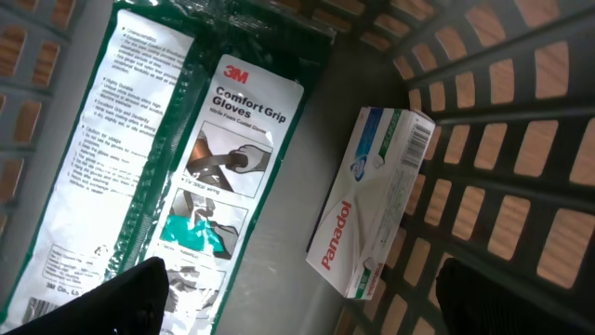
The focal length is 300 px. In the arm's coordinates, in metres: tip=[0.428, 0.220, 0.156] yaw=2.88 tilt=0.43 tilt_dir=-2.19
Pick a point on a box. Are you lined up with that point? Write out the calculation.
Box: pixel (376, 175)
Spot straight below the gripper: (270, 203)
Offset right in the picture ≈ 0.066 m
Offset up in the picture ≈ 0.024 m
Picture right, in the arm's axes = (cos(yaw), sin(yaw)) = (cos(2.88), sin(2.88)) = (-0.966, 0.259)
Picture up, in the arm's axes = (-sin(yaw), cos(yaw)) = (-0.259, -0.966)
Move = offset right × picture right + offset up × picture up = 0.066 × (-0.966, 0.259) + 0.024 × (-0.259, -0.966) = (-0.070, -0.006) m
Goal = tip + move = (0.428, 0.220) + (-0.070, -0.006) = (0.358, 0.214) m
Length of the move = √((-0.070)² + (-0.006)²) = 0.070 m
Lined up (within 0.02 m)? 0.070 ≥ 0.02, so no
